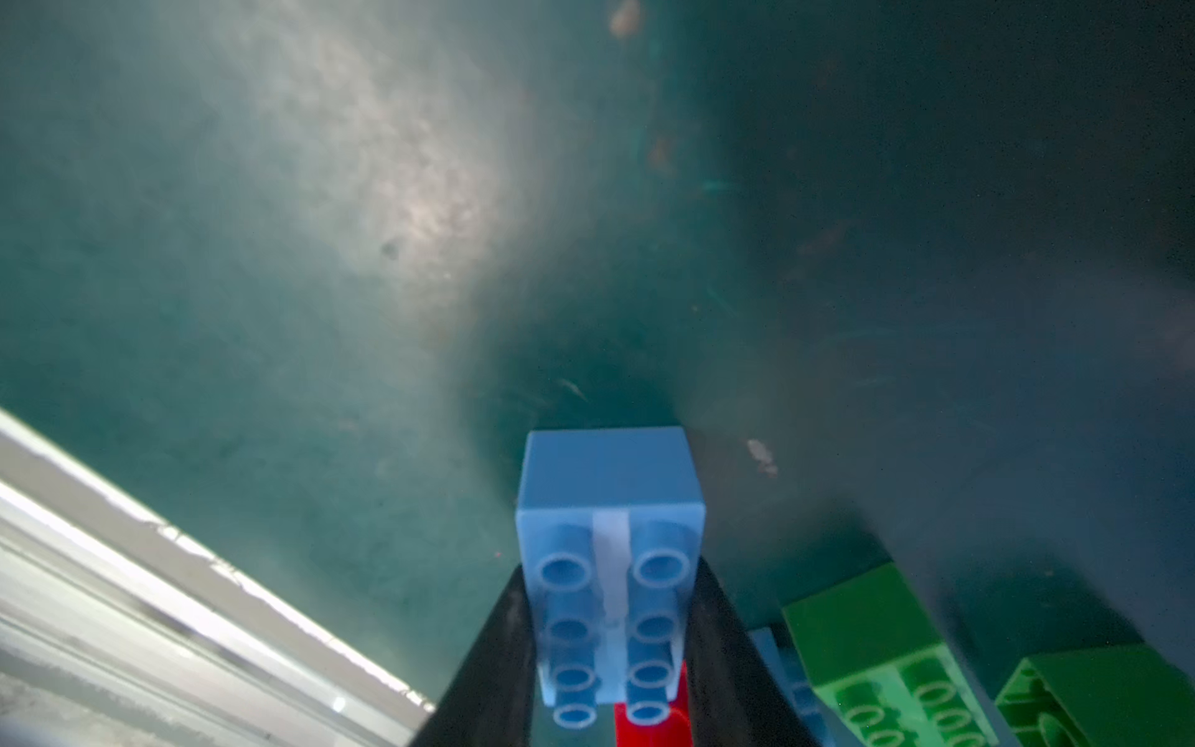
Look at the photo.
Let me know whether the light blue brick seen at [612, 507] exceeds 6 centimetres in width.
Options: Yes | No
No
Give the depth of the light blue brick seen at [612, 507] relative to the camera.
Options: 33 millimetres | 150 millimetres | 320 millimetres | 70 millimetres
70 millimetres
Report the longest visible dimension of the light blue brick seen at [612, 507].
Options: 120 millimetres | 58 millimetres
58 millimetres
